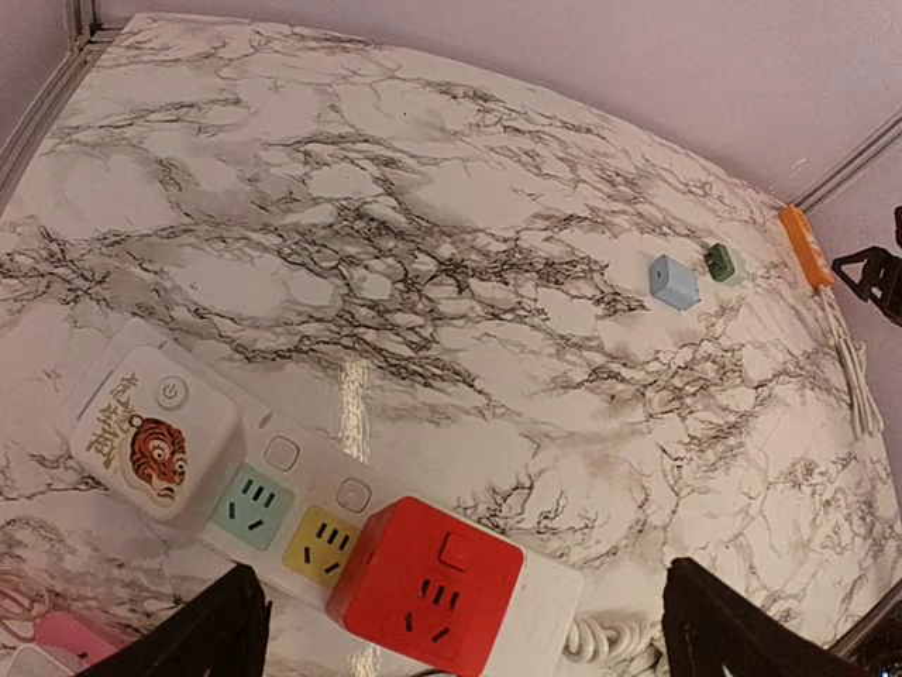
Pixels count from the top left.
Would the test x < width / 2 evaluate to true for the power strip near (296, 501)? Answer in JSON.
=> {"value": "yes"}
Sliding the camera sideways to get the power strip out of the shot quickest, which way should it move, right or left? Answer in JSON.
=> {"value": "right"}
